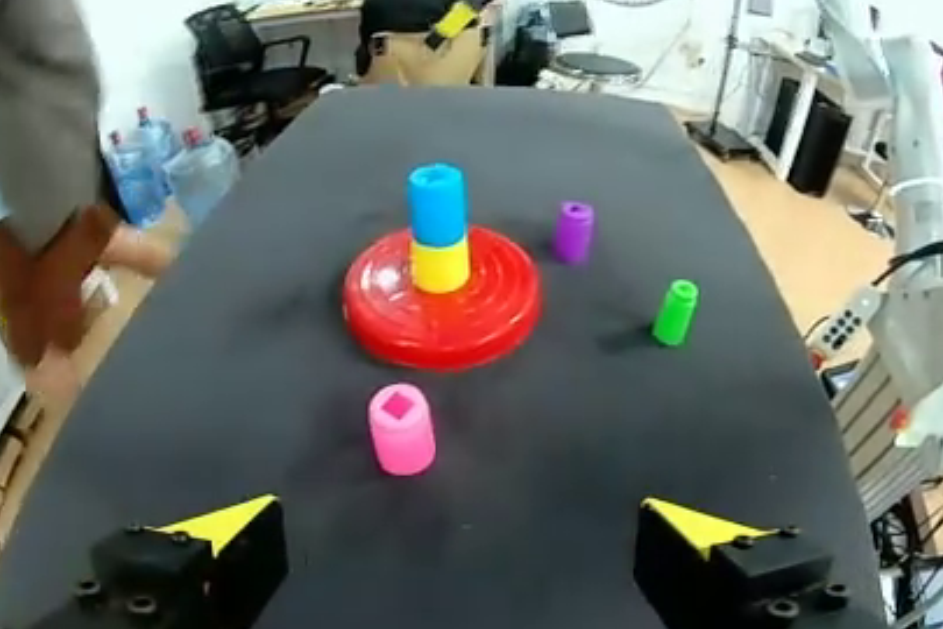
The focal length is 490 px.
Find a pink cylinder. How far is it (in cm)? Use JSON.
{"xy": [401, 429], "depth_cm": 28.9}
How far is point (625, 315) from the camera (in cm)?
42.4
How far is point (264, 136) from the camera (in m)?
2.132
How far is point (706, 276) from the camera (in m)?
0.464
